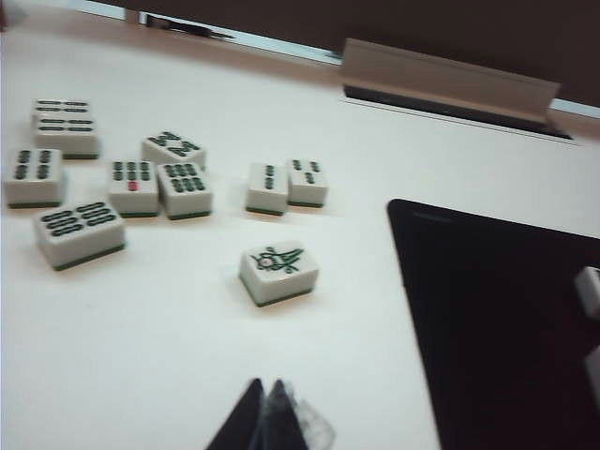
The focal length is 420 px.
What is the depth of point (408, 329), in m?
0.282
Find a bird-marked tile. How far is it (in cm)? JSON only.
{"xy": [277, 271], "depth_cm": 26.8}
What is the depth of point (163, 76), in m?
0.526
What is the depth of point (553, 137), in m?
0.660
